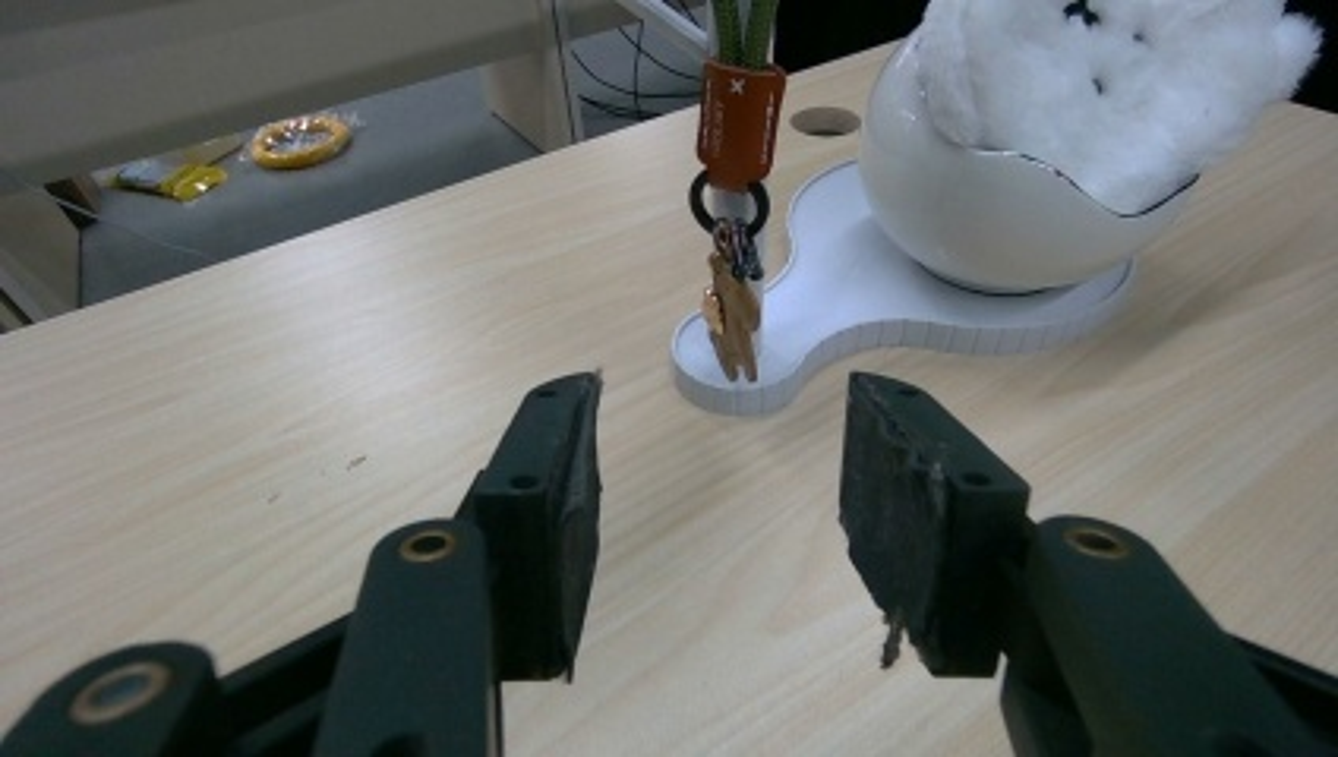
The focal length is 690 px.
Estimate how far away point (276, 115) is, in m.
1.381
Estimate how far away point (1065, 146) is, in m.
0.254
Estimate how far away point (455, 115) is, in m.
2.172
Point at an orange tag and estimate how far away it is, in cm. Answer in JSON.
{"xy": [743, 124], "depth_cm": 21.0}
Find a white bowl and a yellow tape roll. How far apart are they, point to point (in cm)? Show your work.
White bowl: at (995, 203), depth ≈ 25.5 cm
Yellow tape roll: at (298, 143), depth ≈ 199.6 cm
Gap across the image ≈ 136.2 cm
Depth gap = 199.6 - 25.5 = 174.1 cm
Straight-line distance = √(gap across the image² + depth gap²) = √(136.2² + 174.1²) = 221.0 cm
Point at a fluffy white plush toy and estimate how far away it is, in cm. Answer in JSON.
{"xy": [1106, 80], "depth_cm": 26.1}
